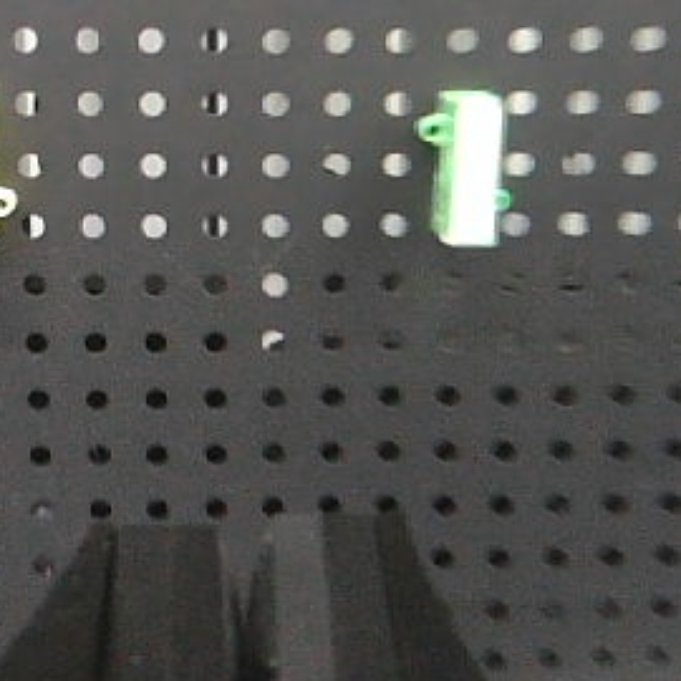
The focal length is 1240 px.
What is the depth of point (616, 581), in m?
0.355
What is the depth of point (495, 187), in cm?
32.9
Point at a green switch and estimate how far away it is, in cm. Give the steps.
Location: (467, 122)
Edges: (458, 91), (467, 244)
Apparent size = √((467 − 458)² + (244 − 91)²) = 153 px
Actual size ≈ 3.8 cm
Depth = focal length × actual size / apparent size = 1240 × 3.8 / 153 = 30.8 cm
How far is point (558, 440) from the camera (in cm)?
34.5
